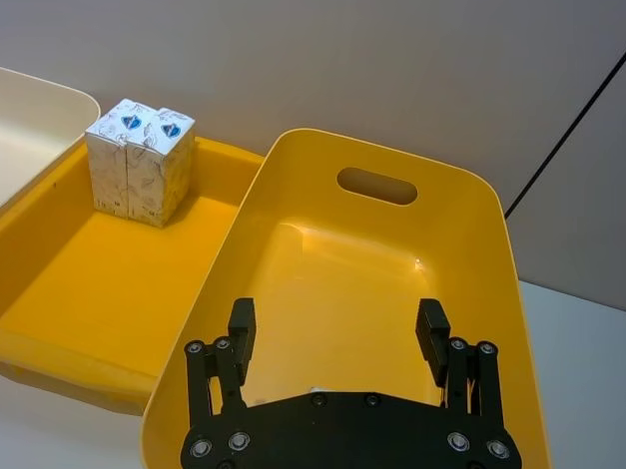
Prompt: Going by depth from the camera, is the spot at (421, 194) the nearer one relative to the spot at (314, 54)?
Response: no

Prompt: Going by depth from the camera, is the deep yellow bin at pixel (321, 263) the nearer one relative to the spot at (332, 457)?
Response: no

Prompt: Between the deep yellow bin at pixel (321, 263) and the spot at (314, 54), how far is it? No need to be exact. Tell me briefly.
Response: Estimated: 20 centimeters.

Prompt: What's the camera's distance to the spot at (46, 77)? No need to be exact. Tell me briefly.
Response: Looks like 40 centimeters.

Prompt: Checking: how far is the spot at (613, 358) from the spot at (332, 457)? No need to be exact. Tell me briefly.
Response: Around 42 centimeters.

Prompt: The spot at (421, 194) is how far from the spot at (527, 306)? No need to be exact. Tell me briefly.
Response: approx 17 centimeters

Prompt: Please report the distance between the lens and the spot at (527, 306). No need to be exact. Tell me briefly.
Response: 42 centimeters from the camera.

